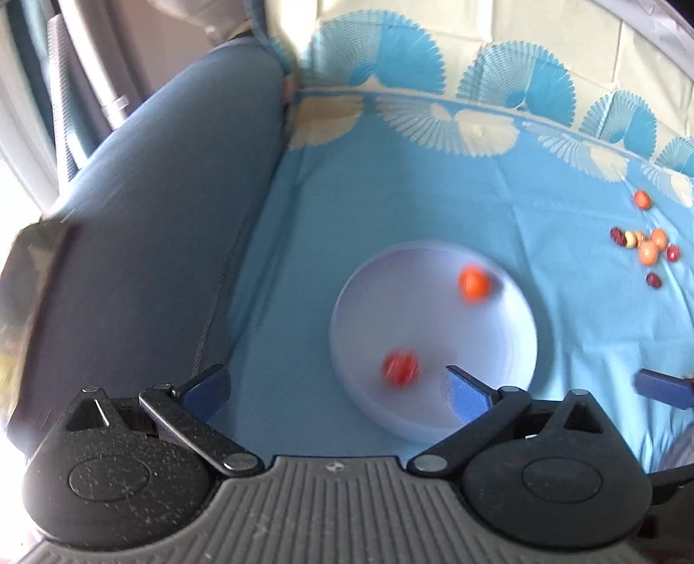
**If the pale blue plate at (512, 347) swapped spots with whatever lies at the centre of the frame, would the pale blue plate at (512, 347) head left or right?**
left

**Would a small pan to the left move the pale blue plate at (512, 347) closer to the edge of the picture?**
yes

